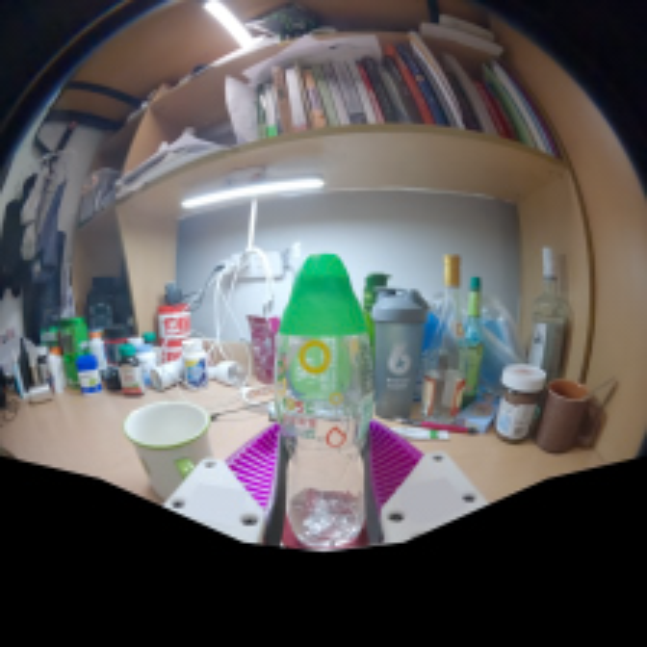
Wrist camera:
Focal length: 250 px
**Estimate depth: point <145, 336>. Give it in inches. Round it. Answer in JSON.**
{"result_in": 21}

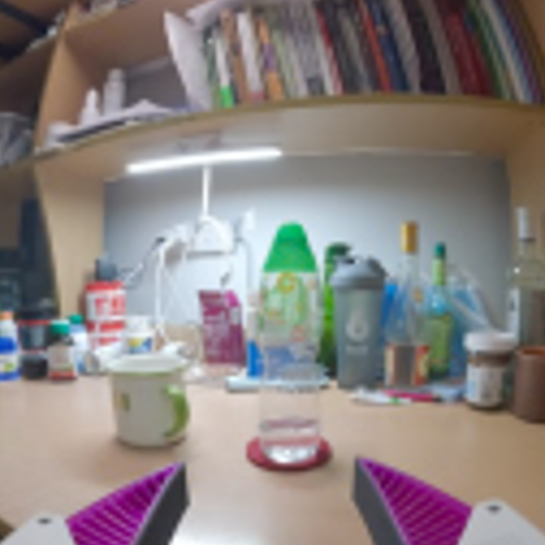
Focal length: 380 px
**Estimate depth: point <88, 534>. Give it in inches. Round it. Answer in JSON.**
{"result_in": 3}

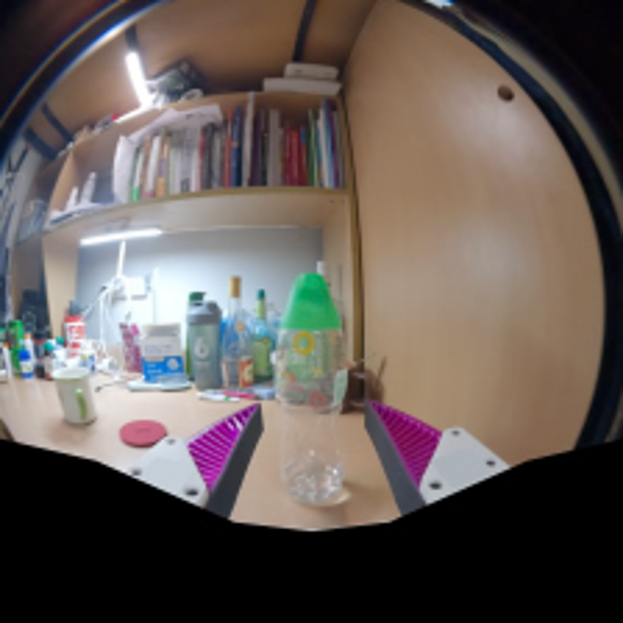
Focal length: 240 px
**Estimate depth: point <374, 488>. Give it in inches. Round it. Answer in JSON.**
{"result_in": 8}

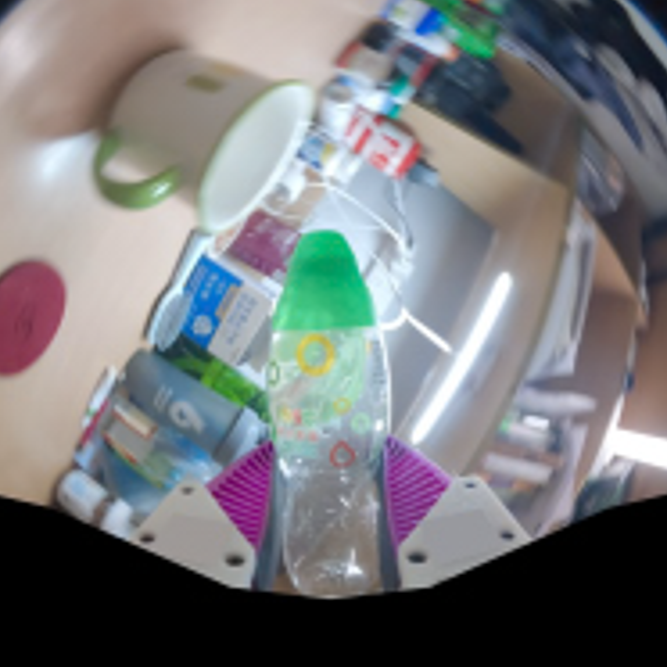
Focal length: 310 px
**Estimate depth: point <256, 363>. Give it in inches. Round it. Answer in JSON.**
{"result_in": 18}

